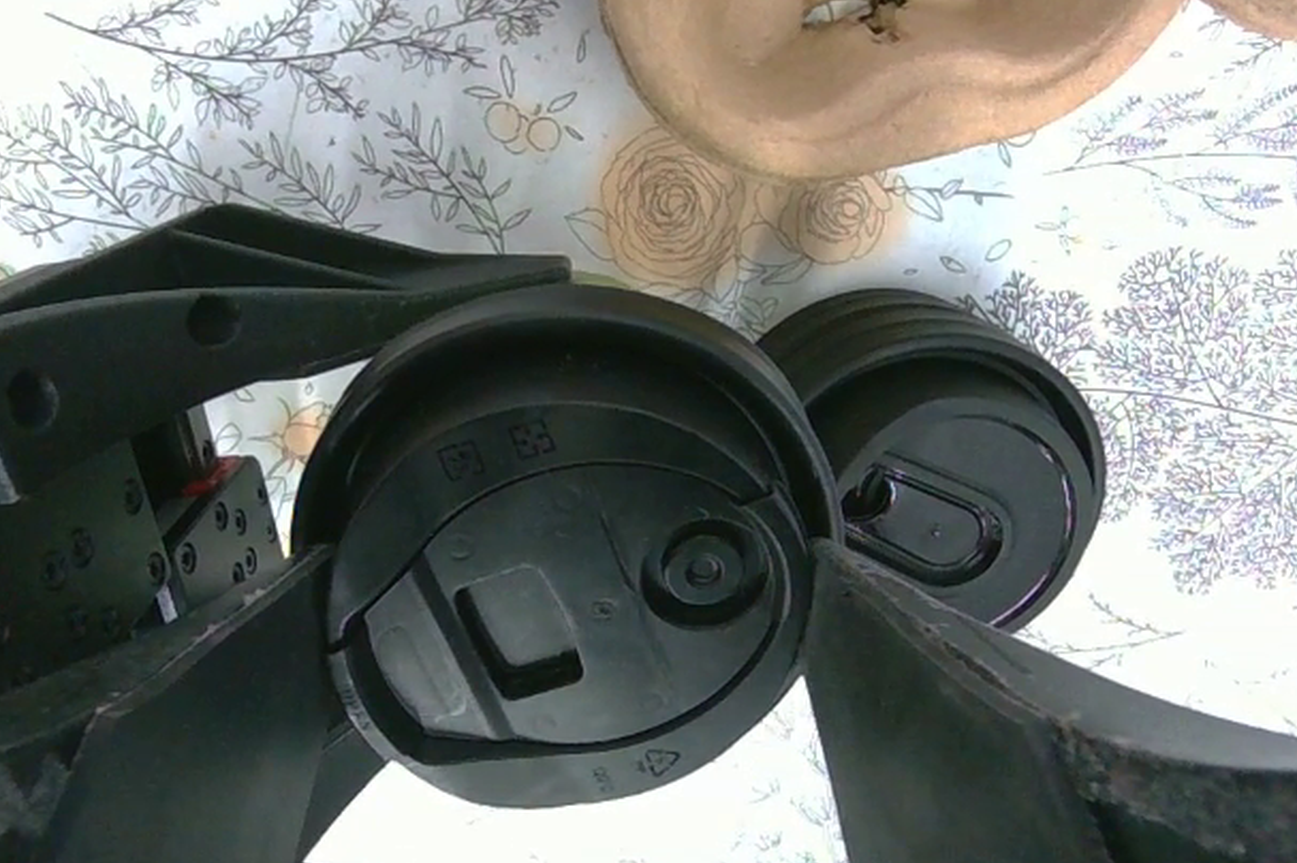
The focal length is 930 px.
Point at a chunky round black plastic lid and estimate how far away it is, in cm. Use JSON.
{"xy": [958, 432], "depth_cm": 20.1}
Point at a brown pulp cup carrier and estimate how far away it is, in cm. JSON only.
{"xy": [1001, 20], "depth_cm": 18.3}
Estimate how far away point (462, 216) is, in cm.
23.8
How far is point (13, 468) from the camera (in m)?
0.112
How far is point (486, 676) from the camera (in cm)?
14.0
